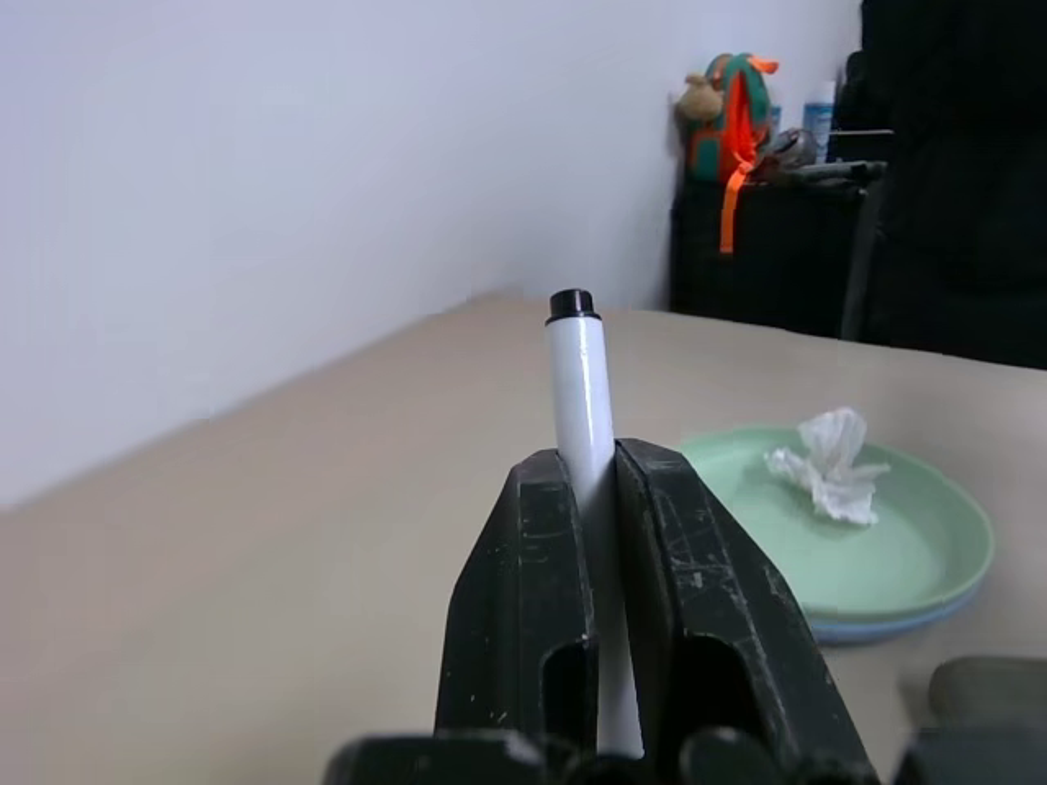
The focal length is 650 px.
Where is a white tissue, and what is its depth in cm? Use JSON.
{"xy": [841, 486], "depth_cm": 38.9}
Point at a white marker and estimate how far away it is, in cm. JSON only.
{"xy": [576, 327], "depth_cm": 9.9}
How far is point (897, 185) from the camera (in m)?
0.870
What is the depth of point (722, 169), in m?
1.243
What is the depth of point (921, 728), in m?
0.258
